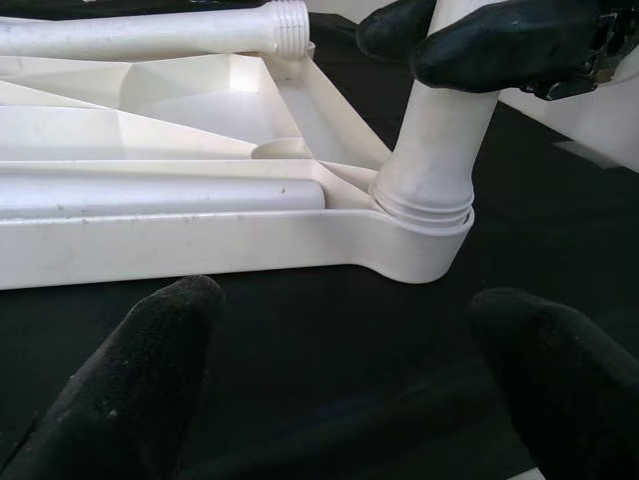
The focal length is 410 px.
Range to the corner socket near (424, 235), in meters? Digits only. 0.201
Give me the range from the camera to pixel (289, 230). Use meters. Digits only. 0.204
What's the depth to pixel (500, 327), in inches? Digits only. 3.4
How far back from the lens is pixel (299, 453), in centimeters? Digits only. 15.4
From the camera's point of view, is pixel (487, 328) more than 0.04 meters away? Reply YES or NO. YES
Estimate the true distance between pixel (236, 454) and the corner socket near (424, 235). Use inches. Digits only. 5.0
